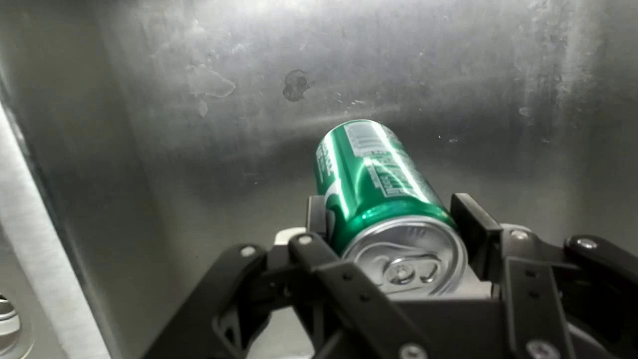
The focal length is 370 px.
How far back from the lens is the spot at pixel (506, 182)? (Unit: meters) 0.32 meters
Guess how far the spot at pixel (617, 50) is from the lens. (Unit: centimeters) 26 centimeters
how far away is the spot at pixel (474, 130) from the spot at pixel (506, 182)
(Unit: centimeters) 6 centimeters
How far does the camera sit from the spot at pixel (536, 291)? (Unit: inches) 4 inches
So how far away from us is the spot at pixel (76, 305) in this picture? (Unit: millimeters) 177 millimeters
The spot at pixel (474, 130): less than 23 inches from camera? yes
